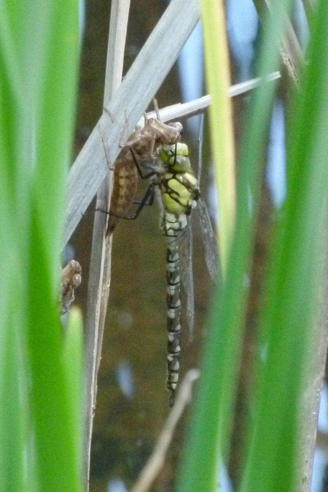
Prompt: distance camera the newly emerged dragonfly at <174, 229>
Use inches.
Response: ~9.0 in

